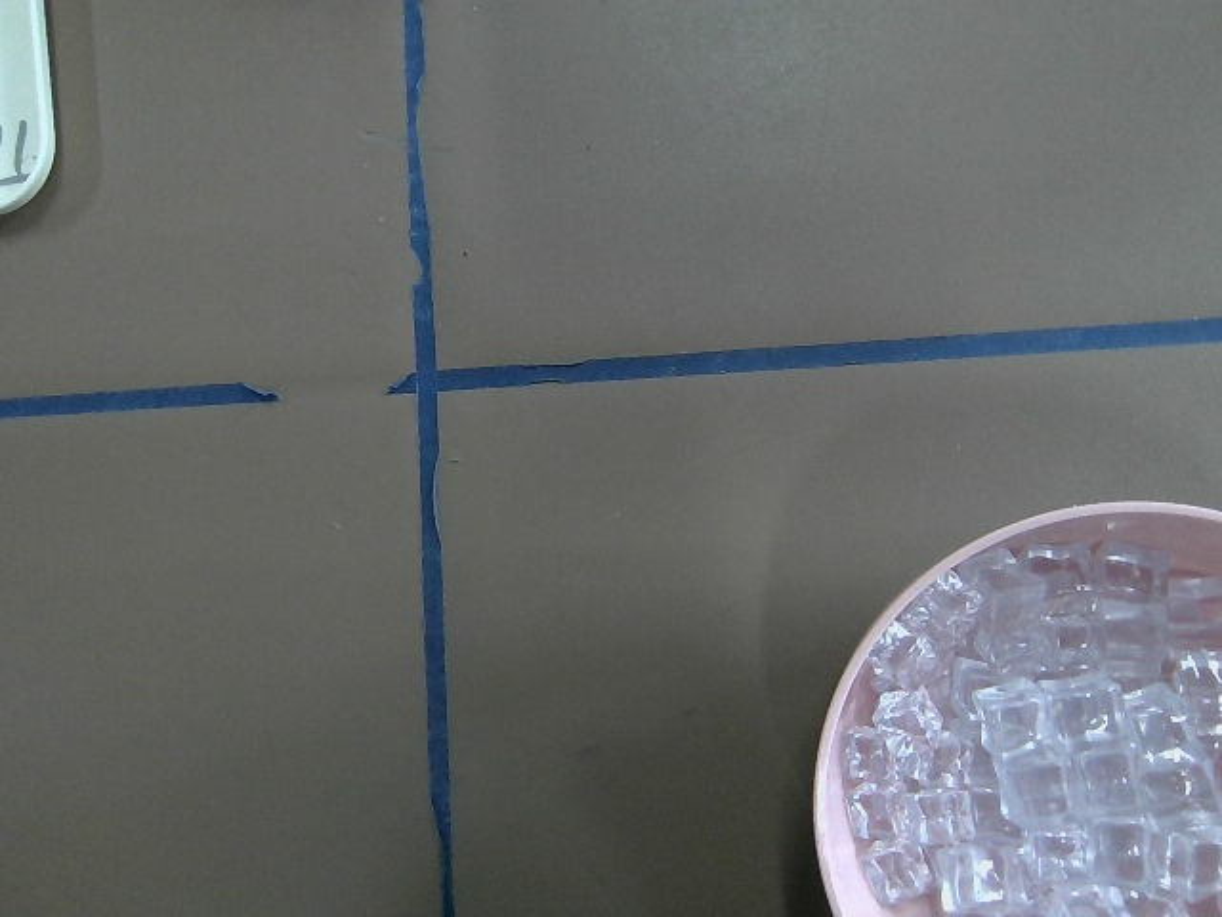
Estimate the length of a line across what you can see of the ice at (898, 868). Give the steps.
Actual size ≈ 2.2 cm
Opposite edges: (868, 879), (924, 860)
Size in pixels = sqrt((924 - 868)^2 + (879 - 860)^2) = 59 px
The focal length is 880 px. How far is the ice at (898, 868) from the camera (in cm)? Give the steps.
Distance = focal length * actual size / size in pixels = 880 * 2.2 / 59 = 32.8 cm
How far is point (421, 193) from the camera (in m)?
0.413
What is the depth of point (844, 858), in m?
0.317
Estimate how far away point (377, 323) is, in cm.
41.5
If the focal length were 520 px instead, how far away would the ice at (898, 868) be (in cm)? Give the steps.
Distance = focal length * actual size / size in pixels = 520 * 2.2 / 59 = 19.4 cm
